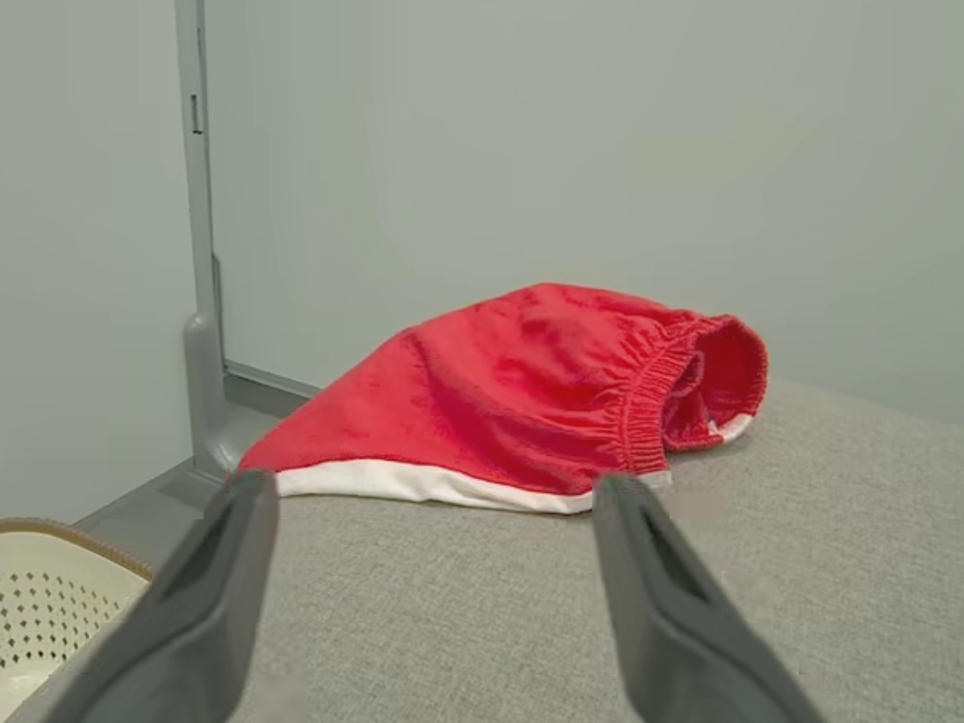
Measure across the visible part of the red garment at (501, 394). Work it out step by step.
True size ≈ 22.8 cm
Edges: (334, 383), (754, 411)
Size in pixels = sqrt((754 - 334)^2 + (411 - 383)^2) = 421 px
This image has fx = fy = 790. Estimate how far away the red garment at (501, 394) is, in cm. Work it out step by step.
Depth = focal length * true size / size in pixels = 790 * 22.8 / 421 = 42.8 cm
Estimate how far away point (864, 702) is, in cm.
27.1
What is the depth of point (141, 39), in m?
0.681
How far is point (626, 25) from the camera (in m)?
0.752
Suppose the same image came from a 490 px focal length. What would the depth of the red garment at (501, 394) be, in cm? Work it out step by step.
Depth = focal length * true size / size in pixels = 490 * 22.8 / 421 = 26.5 cm
